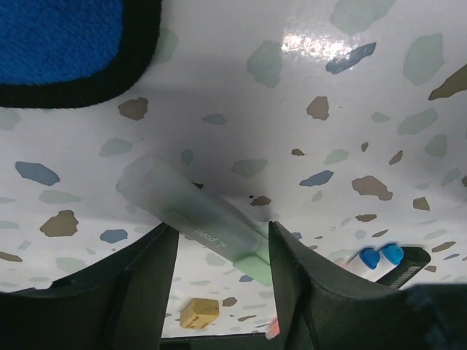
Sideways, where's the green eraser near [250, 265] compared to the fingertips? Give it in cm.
right by 1.5 cm
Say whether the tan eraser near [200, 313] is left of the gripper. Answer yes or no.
yes
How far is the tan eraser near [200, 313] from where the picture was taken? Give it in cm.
about 21.7 cm
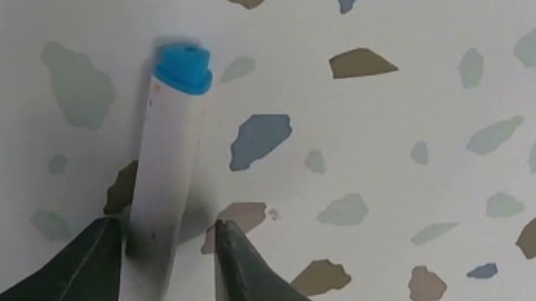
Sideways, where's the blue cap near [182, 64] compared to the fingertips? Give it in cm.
right by 0.5 cm
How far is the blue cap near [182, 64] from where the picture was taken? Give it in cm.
about 12.7 cm
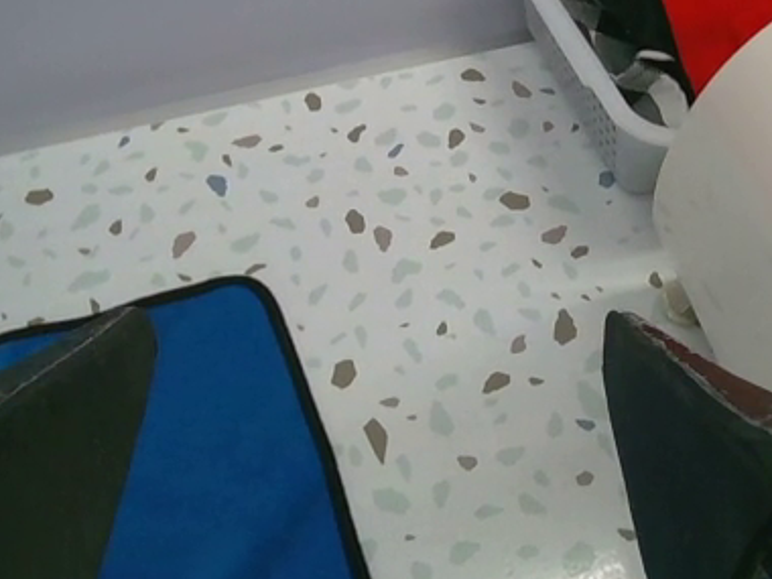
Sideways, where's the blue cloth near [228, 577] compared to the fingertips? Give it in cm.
left by 8.8 cm
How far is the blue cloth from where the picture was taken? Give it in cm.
about 39.7 cm
